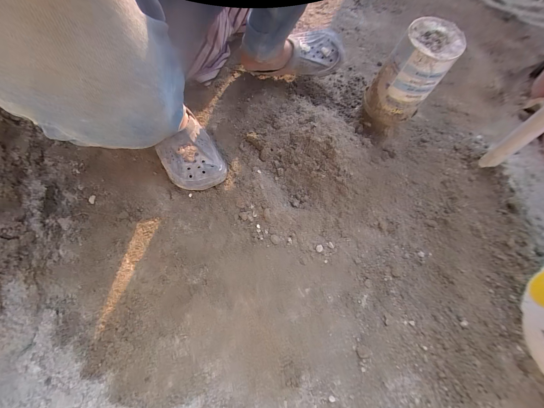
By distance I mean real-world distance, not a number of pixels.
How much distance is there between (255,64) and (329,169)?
33.1 cm

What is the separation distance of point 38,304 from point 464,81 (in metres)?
1.106

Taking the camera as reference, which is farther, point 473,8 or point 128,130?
point 473,8

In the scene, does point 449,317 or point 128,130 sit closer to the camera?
point 128,130

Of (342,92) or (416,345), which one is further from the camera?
(342,92)

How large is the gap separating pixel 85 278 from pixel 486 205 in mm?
812

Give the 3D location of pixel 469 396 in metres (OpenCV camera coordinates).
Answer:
(0.321, 0.313, 0.380)

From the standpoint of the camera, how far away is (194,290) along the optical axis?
0.420m

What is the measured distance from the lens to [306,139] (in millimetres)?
493

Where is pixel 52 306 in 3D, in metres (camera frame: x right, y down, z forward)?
(-0.353, 0.165, 0.375)

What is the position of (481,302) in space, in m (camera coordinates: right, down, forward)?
(0.395, 0.186, 0.440)

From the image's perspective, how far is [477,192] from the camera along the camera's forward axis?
0.525 meters

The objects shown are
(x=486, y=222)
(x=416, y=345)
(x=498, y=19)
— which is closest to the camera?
(x=416, y=345)

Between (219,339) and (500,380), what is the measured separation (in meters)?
0.476

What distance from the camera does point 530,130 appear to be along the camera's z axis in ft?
1.441

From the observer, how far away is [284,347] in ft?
1.305

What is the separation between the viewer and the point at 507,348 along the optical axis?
0.410 m

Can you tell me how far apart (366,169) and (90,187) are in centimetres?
56.6

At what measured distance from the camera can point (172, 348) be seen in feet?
1.269

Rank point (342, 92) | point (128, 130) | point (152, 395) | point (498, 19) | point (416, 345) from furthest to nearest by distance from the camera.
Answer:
point (498, 19) > point (342, 92) > point (416, 345) > point (152, 395) > point (128, 130)

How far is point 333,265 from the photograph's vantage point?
1.499ft

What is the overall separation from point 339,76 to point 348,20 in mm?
280

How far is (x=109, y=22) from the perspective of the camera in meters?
0.123
